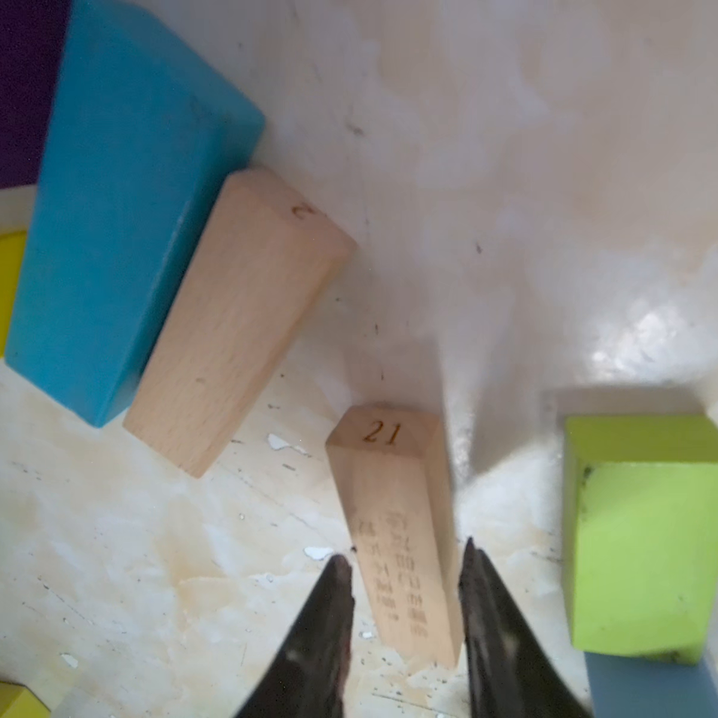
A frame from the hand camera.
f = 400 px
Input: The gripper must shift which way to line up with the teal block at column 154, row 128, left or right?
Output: Left, judging by the image.
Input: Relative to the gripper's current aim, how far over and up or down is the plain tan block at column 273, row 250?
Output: Adjust 27 mm to the left and 69 mm up.
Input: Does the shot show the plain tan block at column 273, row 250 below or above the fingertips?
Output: The plain tan block at column 273, row 250 appears above the fingertips in the shot.
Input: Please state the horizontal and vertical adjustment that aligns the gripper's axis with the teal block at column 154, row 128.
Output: The alignment correction needed for the teal block at column 154, row 128 in the end effector's frame is 47 mm to the left and 89 mm up.
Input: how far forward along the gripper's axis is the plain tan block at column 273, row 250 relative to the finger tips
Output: Approximately 16 mm.
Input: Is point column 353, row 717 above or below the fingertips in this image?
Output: Point column 353, row 717 appears below the fingertips in the image.
